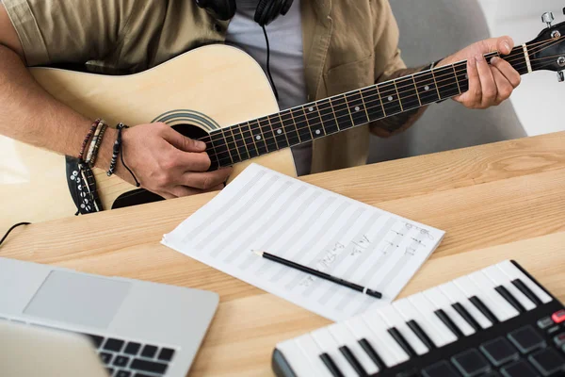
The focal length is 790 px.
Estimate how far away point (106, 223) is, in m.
0.95
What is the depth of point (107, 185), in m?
1.16
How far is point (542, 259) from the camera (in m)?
0.87
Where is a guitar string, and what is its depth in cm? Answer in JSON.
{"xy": [391, 115], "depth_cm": 115.7}
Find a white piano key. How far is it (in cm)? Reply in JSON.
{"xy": [481, 295], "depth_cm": 81.5}
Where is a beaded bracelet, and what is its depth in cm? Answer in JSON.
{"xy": [118, 153], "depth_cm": 112.3}
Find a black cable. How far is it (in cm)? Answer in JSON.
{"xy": [268, 64], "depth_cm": 129.6}
